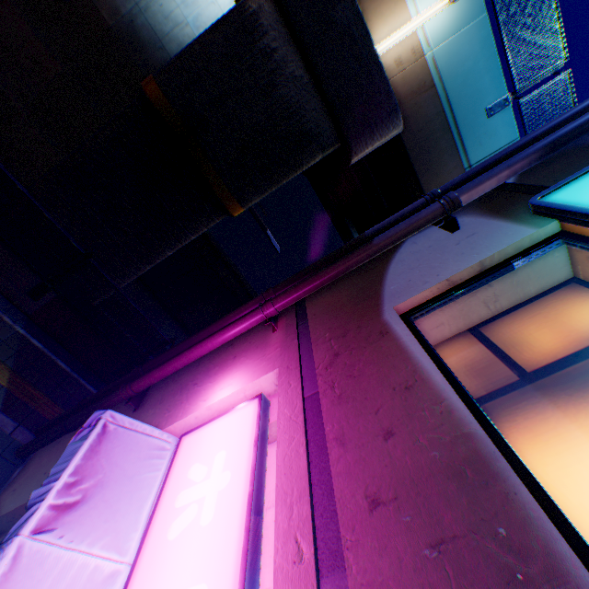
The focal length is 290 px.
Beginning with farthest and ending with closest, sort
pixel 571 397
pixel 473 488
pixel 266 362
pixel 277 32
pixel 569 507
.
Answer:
pixel 277 32 → pixel 266 362 → pixel 571 397 → pixel 569 507 → pixel 473 488

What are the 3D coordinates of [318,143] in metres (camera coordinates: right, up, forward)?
(0.56, 3.45, 6.70)

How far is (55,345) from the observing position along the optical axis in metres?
6.74

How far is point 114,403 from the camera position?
446 centimetres

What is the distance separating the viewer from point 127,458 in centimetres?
321

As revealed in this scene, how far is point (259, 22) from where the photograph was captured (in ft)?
19.0

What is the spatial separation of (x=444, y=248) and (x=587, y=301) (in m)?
1.27

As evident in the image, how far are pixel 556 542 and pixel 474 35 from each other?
912 centimetres

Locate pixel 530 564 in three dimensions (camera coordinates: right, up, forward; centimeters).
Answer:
(92, -105, 114)

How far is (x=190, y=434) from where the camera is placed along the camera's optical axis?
10.7ft

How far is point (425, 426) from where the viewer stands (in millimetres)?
1804

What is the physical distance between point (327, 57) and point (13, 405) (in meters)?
9.09

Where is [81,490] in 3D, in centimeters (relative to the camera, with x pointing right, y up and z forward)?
(-201, -186, 278)

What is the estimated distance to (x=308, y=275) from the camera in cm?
414

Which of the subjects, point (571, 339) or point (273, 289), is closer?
point (571, 339)

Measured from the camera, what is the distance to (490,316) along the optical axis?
3.01 m

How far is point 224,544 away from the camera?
2.01m

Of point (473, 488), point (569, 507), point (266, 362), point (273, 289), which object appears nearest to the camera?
point (473, 488)

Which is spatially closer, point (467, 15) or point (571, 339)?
point (571, 339)

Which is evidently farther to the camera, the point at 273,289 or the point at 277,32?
the point at 277,32

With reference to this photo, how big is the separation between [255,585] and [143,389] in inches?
131

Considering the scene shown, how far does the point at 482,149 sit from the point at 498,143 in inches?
15.4

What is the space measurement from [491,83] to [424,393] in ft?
27.5
